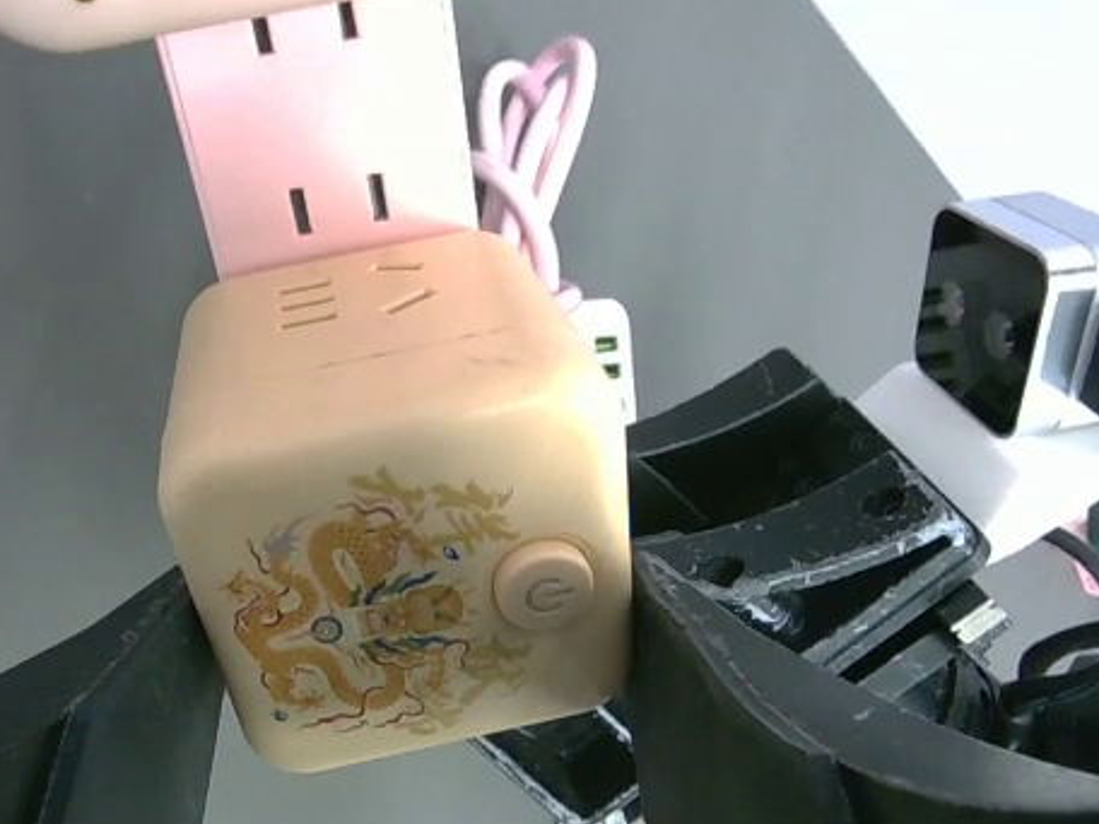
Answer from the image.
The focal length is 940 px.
Query: Would turning the camera left swing it away from or toward the pink socket strip?
Result: toward
Query: If the pink socket strip were shoved to the left across the picture, would it head toward the edge or the middle?
Result: the edge
